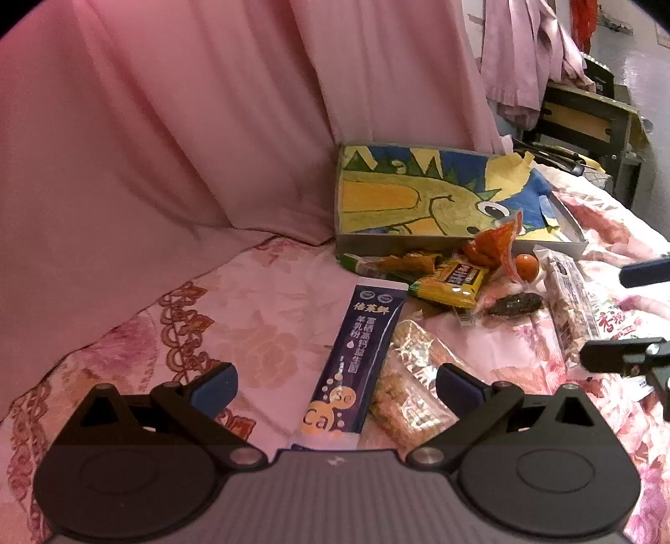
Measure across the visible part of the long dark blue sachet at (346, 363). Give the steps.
Real span ≈ 3.6 cm
Edges: (328, 356), (377, 377)
Span in pixels = √((377 − 328)² + (377 − 356)²) = 53 px
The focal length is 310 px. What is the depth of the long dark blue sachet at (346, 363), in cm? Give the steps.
Distance from the camera = focal length × real span ÷ span in pixels = 310 × 3.6 ÷ 53 = 21.1 cm
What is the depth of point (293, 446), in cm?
16.6
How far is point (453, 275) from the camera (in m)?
0.28
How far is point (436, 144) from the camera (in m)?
0.51
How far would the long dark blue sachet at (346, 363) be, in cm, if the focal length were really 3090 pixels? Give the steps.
Distance from the camera = focal length × real span ÷ span in pixels = 3090 × 3.6 ÷ 53 = 209.9 cm
